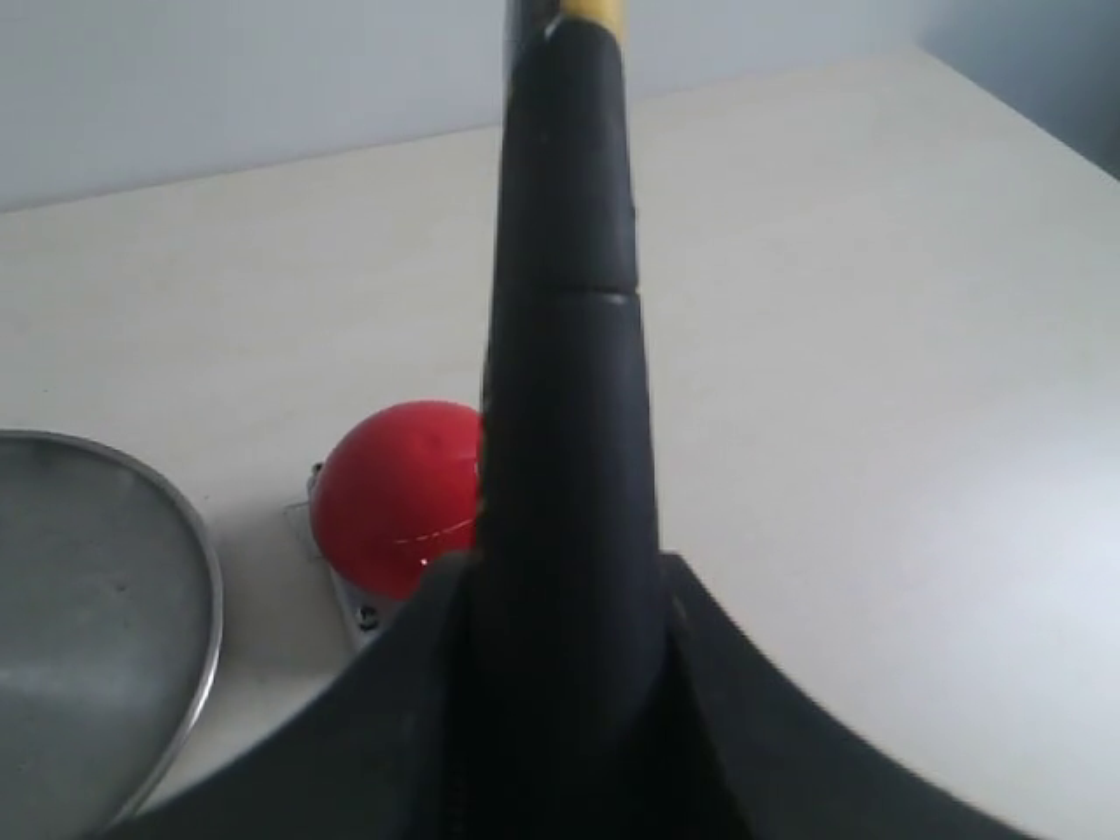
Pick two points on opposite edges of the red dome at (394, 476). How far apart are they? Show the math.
Physical size ~ 7.4 cm
Edges: (390, 595), (397, 406)
Size in the image = sqrt((397 - 390)**2 + (595 - 406)**2) = 189 px
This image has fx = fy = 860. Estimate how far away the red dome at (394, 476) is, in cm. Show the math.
Distance = focal length * physical size / size in the image = 860 * 7.4 / 189 = 33.7 cm
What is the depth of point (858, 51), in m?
0.798
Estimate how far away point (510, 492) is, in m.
0.093
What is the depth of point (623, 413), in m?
0.097
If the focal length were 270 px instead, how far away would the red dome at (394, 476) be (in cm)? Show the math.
Distance = focal length * physical size / size in the image = 270 * 7.4 / 189 = 10.6 cm
